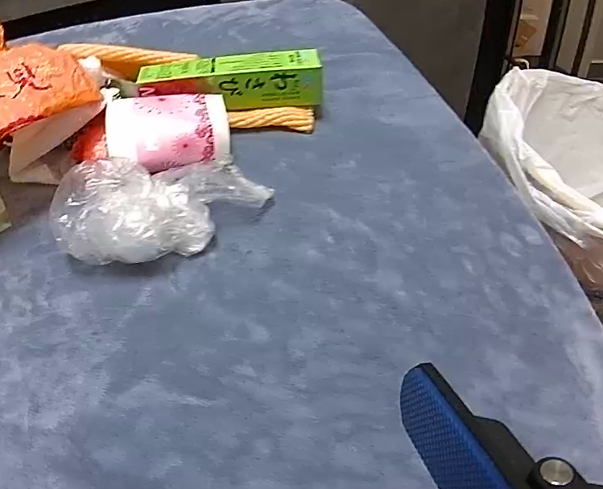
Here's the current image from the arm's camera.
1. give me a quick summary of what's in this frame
A blue-grey fabric-like surface with a green box, a pink and white cylinder, a crumpled clear plastic bag and orange packaging bunched at the upper left, a blue and black gripper finger at the lower right, and a white plastic bag off to the right.
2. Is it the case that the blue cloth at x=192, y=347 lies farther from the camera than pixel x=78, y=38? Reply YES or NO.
NO
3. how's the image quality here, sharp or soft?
A bit soft and grainy
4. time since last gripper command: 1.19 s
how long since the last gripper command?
It's been 1.19 s since the last gripper command.
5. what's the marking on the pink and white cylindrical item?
It has a darker pink decorative pattern printed on it.
